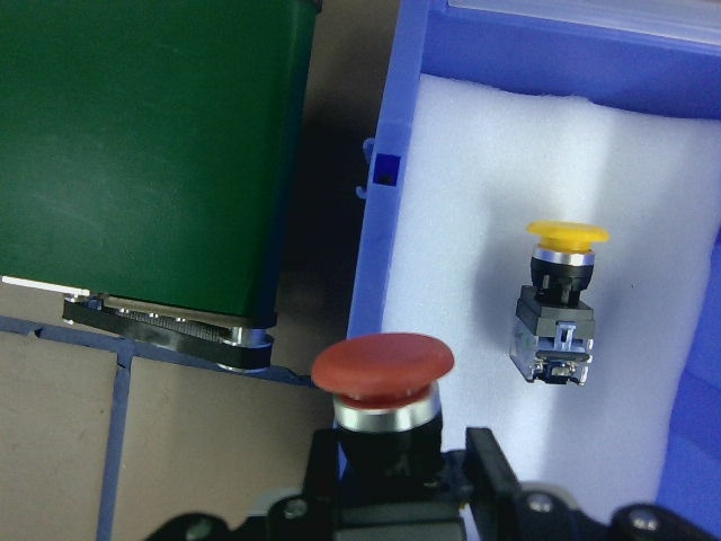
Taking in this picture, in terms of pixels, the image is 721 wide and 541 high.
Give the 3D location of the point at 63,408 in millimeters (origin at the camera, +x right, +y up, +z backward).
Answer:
(-195, -90, -340)

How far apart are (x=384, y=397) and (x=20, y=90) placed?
8.99 inches

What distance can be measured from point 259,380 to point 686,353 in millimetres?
249

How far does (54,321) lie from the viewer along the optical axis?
333 mm

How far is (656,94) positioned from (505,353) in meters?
0.155

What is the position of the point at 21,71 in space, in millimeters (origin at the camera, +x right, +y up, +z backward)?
(-160, 94, -244)

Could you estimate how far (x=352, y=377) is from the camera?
14.6cm

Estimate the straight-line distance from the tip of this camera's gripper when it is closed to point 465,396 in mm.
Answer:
143

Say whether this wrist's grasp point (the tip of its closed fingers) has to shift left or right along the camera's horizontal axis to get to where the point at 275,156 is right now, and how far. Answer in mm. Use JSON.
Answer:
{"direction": "left", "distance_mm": 53}

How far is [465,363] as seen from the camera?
29.3cm

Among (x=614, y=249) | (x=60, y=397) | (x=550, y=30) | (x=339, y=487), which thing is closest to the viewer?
(x=339, y=487)

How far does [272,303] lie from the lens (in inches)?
10.30

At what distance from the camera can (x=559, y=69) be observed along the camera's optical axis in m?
0.260

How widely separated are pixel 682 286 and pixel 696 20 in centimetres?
13.3

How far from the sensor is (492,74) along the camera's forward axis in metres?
0.270

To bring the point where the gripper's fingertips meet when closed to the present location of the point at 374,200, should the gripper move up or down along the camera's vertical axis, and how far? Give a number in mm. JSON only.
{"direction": "up", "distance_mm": 81}

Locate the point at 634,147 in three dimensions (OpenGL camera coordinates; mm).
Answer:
(144, 65, -276)

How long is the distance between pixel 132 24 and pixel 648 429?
340 millimetres

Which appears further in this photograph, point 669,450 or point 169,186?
point 669,450

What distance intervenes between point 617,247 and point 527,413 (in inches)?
4.08

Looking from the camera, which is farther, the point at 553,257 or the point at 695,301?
the point at 695,301

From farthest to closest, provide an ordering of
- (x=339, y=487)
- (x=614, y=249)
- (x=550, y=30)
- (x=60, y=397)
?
(x=60, y=397) > (x=614, y=249) > (x=550, y=30) > (x=339, y=487)

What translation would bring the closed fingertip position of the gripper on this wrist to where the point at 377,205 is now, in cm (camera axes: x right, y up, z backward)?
(-0.7, 7.9, -1.6)

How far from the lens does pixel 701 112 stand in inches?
10.72

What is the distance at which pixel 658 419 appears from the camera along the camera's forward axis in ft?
0.964

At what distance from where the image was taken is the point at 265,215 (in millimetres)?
249
